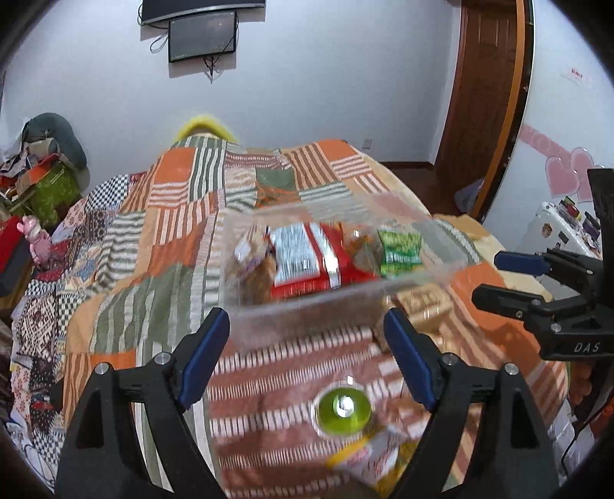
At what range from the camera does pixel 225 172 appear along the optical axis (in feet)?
1.874

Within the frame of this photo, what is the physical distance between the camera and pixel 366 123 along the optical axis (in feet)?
5.378

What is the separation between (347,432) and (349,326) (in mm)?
116

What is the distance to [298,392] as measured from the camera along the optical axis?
0.619ft

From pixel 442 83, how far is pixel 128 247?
2.506 metres

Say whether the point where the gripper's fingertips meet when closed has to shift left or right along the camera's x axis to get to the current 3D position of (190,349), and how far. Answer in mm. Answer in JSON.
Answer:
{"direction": "left", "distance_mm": 45}

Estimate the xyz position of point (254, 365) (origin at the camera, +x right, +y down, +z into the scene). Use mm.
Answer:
(-54, 119, 214)

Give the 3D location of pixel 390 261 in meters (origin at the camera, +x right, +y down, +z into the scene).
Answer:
(0.089, 0.014, 0.242)

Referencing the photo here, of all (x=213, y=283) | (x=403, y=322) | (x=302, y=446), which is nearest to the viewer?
(x=403, y=322)

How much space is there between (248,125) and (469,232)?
143.5 centimetres

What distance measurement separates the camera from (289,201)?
0.552m

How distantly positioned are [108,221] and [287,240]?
84.6 cm

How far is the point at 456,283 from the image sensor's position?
27.6 centimetres

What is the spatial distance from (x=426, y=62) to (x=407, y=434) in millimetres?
2300

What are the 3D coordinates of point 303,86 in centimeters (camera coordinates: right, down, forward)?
(-2.8, -106.4, 129.7)

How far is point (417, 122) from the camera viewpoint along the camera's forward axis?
176.4 cm

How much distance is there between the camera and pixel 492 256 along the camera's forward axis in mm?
313

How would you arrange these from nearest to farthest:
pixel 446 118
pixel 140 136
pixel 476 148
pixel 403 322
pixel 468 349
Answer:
pixel 403 322 < pixel 468 349 < pixel 140 136 < pixel 476 148 < pixel 446 118

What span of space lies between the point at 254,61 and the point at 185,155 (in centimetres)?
95.3

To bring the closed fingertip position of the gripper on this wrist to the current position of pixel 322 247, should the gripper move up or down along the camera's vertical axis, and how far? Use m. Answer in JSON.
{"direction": "up", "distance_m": 0.035}

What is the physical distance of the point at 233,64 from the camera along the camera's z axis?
1042mm

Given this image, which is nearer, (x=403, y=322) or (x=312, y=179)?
(x=403, y=322)

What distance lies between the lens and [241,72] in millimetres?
1097

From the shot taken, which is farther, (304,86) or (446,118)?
(446,118)

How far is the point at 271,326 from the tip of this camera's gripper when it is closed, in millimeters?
83

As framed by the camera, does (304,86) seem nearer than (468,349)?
No

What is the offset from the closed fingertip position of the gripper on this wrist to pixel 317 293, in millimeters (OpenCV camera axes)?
(8, 2, 61)
